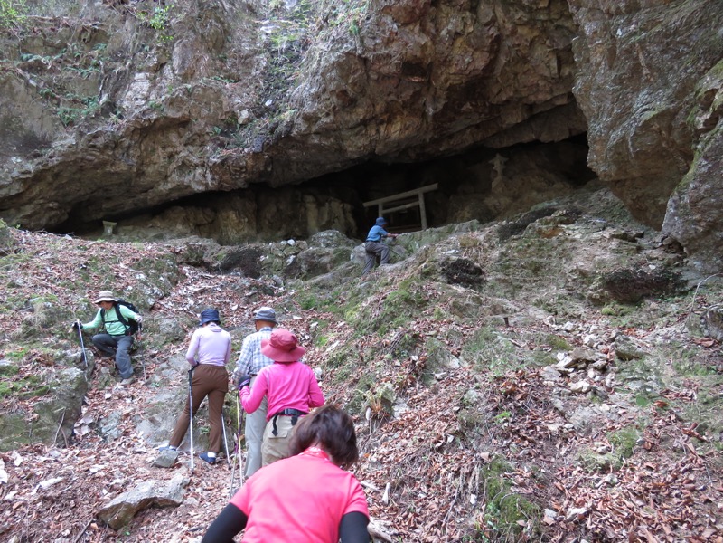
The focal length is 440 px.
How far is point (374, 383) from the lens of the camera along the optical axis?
5.54 meters

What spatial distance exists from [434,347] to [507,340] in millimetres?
906

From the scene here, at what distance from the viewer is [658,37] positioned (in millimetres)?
6066

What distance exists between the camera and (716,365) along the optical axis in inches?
168

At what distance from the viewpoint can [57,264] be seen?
874 centimetres

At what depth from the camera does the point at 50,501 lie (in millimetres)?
4469

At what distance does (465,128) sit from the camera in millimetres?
12758

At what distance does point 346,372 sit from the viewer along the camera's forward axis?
626 cm

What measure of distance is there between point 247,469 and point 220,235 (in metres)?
12.3

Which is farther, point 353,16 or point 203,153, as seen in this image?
point 203,153

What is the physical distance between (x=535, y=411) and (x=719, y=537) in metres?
1.59

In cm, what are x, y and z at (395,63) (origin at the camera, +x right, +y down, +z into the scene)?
(80, -491, 1044)

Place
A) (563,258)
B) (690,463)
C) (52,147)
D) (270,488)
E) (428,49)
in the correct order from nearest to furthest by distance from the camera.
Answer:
(270,488) < (690,463) < (563,258) < (428,49) < (52,147)

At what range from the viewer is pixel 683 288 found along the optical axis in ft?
18.2

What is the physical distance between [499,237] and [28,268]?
29.6ft

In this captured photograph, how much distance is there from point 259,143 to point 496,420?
37.2 feet

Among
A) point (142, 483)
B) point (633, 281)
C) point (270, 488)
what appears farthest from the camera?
point (633, 281)

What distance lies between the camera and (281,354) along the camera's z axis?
3754 millimetres

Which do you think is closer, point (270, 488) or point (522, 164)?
point (270, 488)

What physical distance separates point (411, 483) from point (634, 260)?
15.1 ft

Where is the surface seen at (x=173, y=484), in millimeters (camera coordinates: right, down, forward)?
(-1999, 2269, 4699)

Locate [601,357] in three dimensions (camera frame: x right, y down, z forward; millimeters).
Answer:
(2634, 938, 4840)

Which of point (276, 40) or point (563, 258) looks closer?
point (563, 258)
